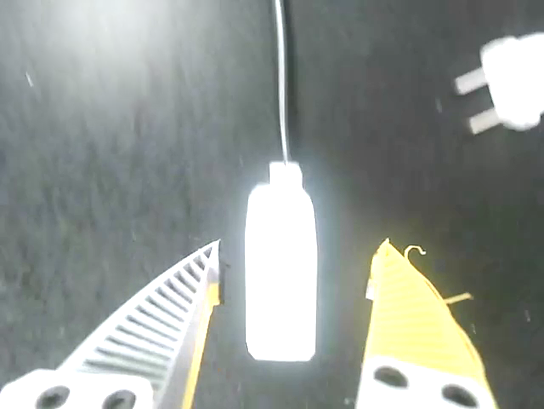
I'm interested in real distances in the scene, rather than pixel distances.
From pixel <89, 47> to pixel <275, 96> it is 6 cm.
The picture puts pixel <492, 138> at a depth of 12 cm.
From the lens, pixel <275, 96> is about 12 cm away.
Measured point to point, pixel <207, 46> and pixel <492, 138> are 9 cm apart.
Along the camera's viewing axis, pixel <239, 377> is 14 cm out.
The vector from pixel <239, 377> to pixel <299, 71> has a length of 11 cm.
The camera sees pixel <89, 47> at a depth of 11 cm.
